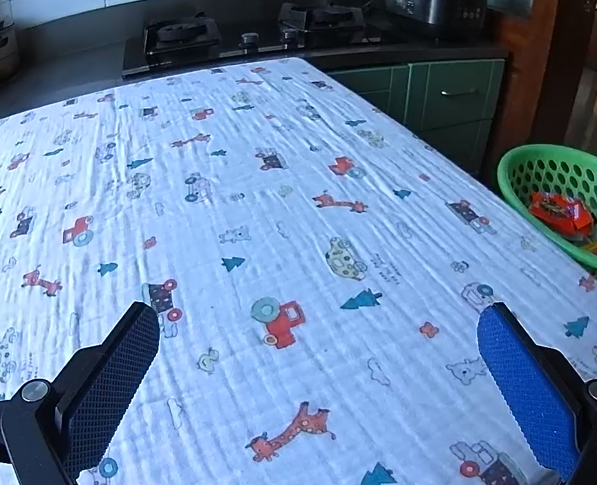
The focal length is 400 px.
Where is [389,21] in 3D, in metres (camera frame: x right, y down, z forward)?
(0.292, -0.711, 1.123)

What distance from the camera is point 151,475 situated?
0.188 meters

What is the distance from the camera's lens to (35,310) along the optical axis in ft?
0.891

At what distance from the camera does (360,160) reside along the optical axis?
43.6 centimetres

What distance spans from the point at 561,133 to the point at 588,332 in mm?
1290

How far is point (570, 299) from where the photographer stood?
270 mm

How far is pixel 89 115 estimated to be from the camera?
0.560m

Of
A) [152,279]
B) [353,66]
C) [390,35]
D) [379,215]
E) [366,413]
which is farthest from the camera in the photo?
[390,35]

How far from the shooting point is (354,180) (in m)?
0.408

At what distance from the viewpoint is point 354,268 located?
0.312m

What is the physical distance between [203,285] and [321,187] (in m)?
0.163

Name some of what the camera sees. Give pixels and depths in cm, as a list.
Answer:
- printed tablecloth (219, 230): 34.9 cm

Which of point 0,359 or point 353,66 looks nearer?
point 0,359

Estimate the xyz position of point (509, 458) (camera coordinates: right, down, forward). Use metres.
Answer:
(0.120, 0.132, 0.186)

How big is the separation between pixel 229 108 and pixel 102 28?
82.8 cm

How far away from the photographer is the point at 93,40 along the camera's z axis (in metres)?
1.013

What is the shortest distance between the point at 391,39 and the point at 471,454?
3.438ft
